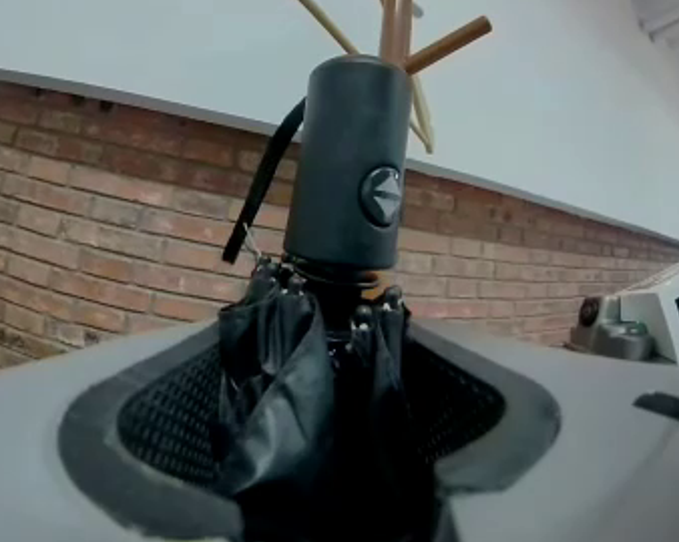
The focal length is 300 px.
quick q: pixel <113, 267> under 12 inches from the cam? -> no
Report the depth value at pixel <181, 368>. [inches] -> 3.2 inches, roughly.
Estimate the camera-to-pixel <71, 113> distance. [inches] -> Maybe 17.8 inches.
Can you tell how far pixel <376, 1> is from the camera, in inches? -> Around 20.1 inches.
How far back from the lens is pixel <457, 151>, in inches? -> I'd say 25.0 inches.
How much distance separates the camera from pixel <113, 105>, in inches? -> 19.0 inches or so.
